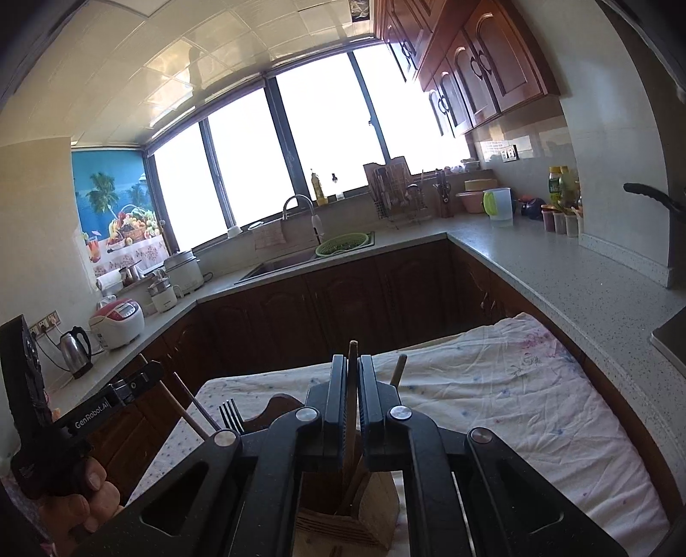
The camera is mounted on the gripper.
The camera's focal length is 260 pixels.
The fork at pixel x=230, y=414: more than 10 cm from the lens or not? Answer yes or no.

Yes.

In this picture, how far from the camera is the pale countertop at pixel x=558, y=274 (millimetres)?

The pale countertop at pixel x=558, y=274 lies at roughly 465 mm from the camera.

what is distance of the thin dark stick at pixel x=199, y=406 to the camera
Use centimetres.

The distance from the camera to the thin dark stick at pixel x=199, y=406 is 20.3 cm.

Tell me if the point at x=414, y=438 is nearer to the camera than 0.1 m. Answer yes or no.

Yes.

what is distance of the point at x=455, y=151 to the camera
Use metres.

The estimated depth of the point at x=455, y=151 from the camera is 1.564 m.

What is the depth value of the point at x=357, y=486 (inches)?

The distance between the lens and the point at x=357, y=486 is 6.0 in.

